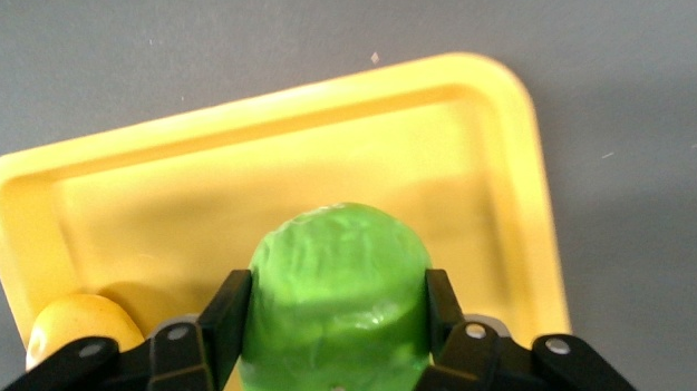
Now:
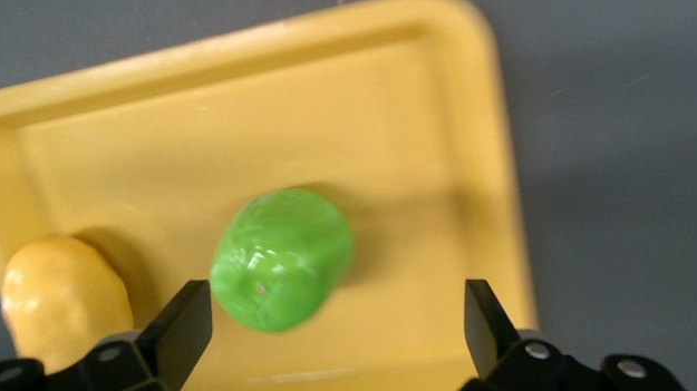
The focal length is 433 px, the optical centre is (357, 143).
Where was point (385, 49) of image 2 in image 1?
[418, 108]
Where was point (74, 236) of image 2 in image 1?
[100, 293]
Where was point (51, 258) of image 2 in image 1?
[78, 316]
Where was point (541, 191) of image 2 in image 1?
[586, 256]
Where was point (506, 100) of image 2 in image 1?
[546, 160]
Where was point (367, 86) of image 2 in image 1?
[400, 145]
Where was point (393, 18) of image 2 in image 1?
[427, 78]
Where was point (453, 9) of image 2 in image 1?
[489, 69]
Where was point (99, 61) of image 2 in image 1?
[135, 118]
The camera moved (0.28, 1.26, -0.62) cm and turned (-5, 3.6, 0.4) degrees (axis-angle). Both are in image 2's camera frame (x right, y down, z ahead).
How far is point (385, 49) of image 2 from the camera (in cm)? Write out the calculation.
In image 1: (418, 108)
Lens distortion: small
Without the rotation = (418, 108) rotated by (5, -3.6, -0.4) degrees = (391, 70)
Parallax in y = 70 − 49 = 21 px
Pixels from centre = 70 − 143 = -73 px
Depth = (focal length × move down − pixels from centre × move ahead) ÷ parallax = (433 × 1.26 − (-73) × (-0.62)) ÷ 21 = (545.58 − 45.26) ÷ 21 = 500.32 ÷ 21 = 23.8 cm
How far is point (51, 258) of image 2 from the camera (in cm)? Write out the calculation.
In image 1: (78, 316)
Lens distortion: small
Without the rotation = (78, 316) rotated by (5, -3.6, -0.4) degrees = (49, 282)
Parallax in y = 282 − 258 = 24 px
Pixels from centre = 282 − 143 = 139 px
Depth = (focal length × move down − pixels from centre × move ahead) ÷ parallax = (433 × 1.26 − 139 × (-0.62)) ÷ 24 = (545.58 − (-86.18)) ÷ 24 = 631.76 ÷ 24 = 26.3 cm
